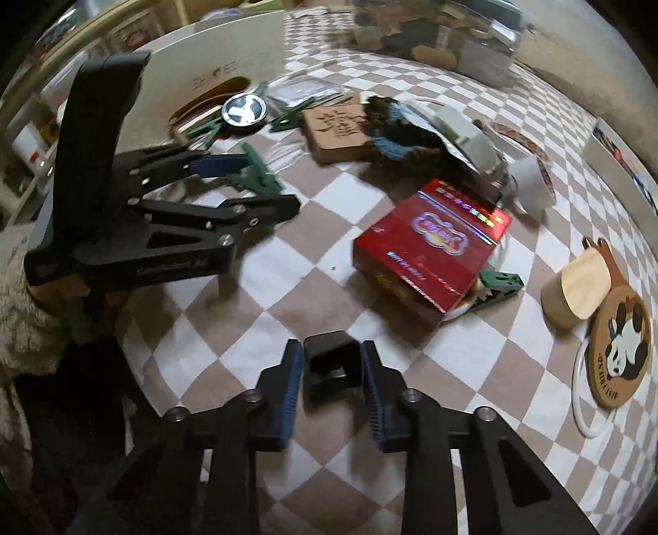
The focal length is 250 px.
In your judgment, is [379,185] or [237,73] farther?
[237,73]

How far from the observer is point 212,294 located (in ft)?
0.46

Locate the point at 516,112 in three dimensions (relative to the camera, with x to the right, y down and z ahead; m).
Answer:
(0.286, -0.263, 0.245)

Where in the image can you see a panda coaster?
(620, 350)

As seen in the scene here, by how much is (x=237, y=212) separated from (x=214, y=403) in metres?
0.10

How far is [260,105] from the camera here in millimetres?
208

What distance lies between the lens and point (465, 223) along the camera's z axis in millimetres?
119

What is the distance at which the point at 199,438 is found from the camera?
0.202 feet

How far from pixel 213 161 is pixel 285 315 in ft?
0.42

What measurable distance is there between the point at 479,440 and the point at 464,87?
0.45 m

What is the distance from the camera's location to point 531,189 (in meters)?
0.14

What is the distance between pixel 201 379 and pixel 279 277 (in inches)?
2.89

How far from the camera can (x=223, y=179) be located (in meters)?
0.18

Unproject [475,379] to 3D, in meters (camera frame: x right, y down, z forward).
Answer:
(0.076, 0.051, 0.112)

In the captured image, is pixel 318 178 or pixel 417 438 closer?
pixel 417 438

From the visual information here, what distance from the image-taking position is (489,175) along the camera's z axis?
0.16 m

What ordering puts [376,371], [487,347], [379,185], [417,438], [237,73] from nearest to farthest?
[417,438] → [376,371] → [487,347] → [379,185] → [237,73]

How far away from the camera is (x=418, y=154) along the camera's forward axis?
0.443 feet

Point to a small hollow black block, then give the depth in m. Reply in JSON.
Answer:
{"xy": [333, 370], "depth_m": 0.111}
